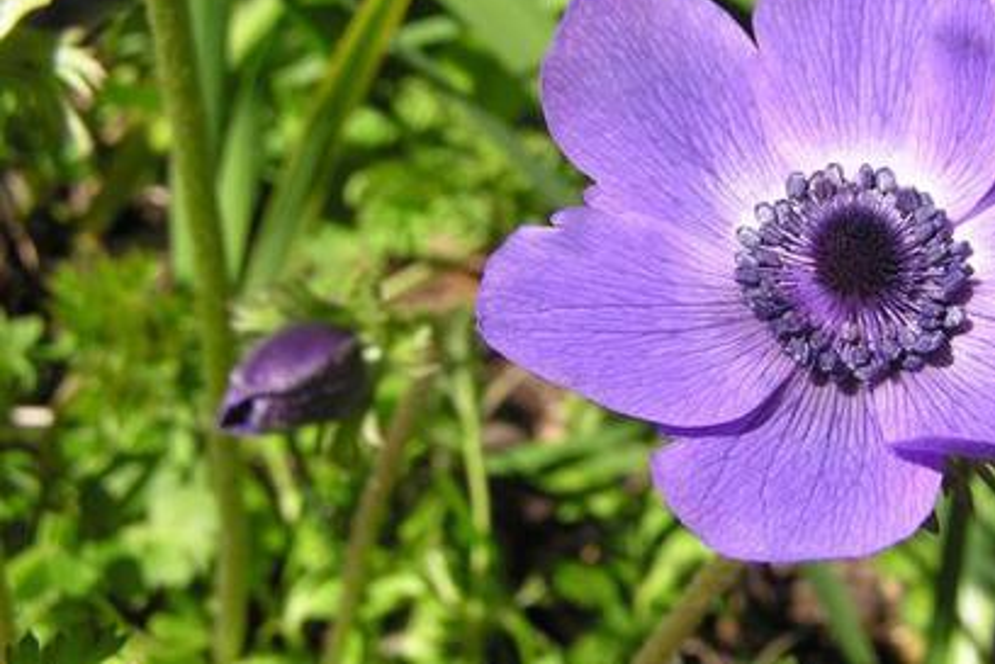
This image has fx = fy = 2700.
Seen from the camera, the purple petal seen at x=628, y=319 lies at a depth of 0.231 meters.
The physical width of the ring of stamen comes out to 0.022 meters.
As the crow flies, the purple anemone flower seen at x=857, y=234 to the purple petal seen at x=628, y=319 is 0.024 meters.
